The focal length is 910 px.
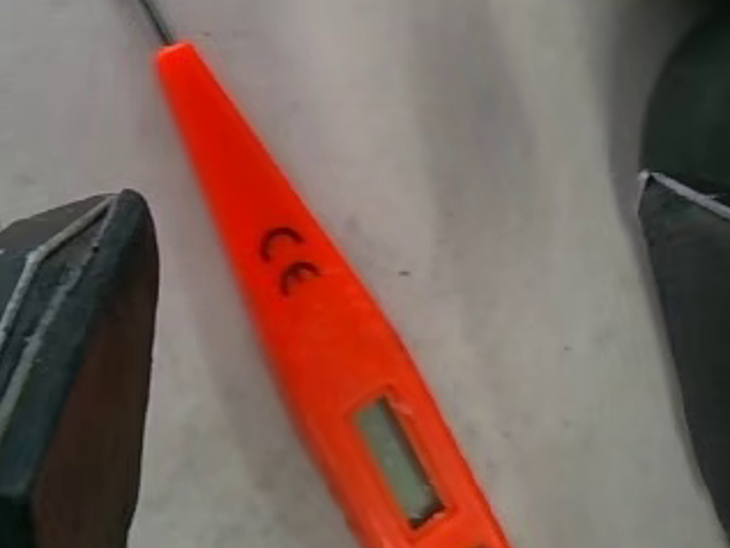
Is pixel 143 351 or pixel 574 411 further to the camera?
pixel 574 411

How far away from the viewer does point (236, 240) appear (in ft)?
0.392

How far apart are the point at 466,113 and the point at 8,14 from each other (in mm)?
66

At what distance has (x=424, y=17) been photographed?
0.132 m

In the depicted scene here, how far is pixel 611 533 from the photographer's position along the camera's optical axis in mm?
147

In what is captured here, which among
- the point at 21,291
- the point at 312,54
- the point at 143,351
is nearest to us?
the point at 21,291

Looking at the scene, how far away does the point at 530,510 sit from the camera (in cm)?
14.1

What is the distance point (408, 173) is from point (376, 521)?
0.048 metres

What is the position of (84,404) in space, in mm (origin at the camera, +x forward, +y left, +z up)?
(67, 21, -9)

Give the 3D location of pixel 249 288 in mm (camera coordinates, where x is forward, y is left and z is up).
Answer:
(120, 15, -2)

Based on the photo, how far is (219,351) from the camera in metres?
0.122

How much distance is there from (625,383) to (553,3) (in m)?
0.061

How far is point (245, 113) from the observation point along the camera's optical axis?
0.122 meters

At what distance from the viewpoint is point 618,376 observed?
0.491ft

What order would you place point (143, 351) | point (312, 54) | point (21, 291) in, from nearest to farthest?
point (21, 291), point (143, 351), point (312, 54)

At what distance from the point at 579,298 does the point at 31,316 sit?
0.321 feet

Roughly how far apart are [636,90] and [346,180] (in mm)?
55

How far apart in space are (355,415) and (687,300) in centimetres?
4.8

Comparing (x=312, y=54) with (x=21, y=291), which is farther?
(x=312, y=54)

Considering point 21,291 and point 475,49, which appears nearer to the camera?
point 21,291

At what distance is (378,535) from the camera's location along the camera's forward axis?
0.124 m

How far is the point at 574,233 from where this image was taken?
146mm

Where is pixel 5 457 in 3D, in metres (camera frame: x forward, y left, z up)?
(0.059, 0.023, -0.012)
